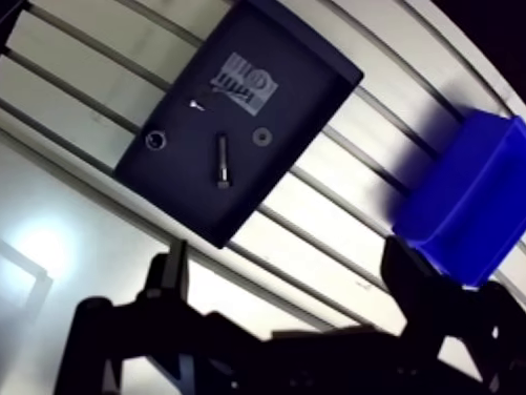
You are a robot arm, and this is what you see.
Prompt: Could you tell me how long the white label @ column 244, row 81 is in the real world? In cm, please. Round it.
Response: 5 cm.

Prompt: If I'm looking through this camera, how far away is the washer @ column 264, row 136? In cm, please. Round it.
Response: 37 cm or so.

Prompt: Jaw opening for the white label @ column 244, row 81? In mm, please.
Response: About 36 mm.

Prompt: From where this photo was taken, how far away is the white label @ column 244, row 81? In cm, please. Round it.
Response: I'd say 35 cm.

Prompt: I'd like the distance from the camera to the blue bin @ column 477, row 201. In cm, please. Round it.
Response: 39 cm, roughly.

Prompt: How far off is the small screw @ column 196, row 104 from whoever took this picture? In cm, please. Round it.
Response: The camera is 35 cm from the small screw @ column 196, row 104.

